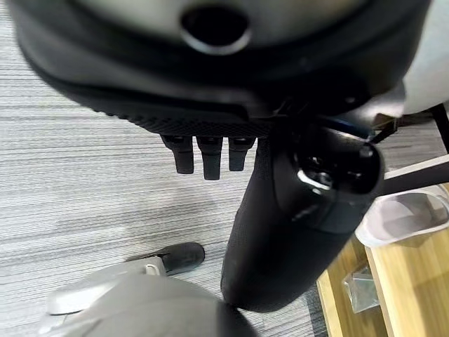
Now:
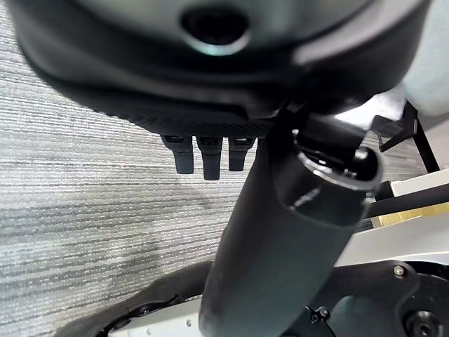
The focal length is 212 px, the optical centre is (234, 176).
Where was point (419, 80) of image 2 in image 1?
hidden
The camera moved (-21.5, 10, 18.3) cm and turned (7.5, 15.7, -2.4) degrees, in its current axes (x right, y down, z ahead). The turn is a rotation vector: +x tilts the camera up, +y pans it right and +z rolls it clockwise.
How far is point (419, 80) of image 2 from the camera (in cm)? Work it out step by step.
Match in image 1: hidden, so can't triangulate
Estimated depth ~ 55.7 cm
